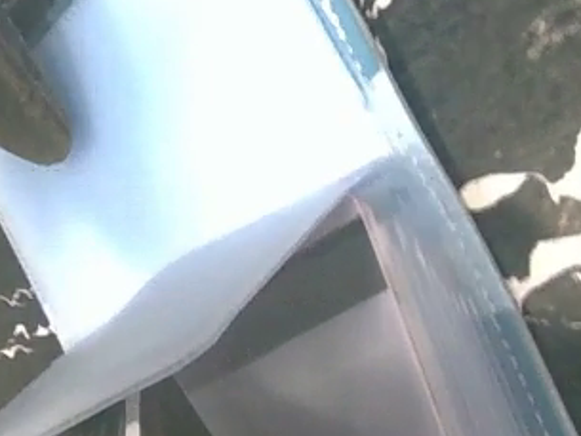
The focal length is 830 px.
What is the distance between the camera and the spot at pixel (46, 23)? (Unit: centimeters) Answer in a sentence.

The estimated depth of the spot at pixel (46, 23) from the camera is 18.5 centimeters.

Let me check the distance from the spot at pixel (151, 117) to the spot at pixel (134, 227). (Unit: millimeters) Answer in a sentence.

The segment joining the spot at pixel (151, 117) and the spot at pixel (134, 227) has a length of 24 millimeters.

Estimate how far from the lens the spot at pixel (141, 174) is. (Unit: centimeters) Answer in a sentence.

The range from the camera to the spot at pixel (141, 174) is 17.1 centimeters.

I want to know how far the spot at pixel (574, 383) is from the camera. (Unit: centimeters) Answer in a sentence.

The spot at pixel (574, 383) lies at roughly 13.2 centimeters from the camera.

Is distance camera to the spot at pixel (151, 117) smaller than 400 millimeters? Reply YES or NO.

YES

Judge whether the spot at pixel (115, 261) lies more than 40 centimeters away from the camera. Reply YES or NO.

NO

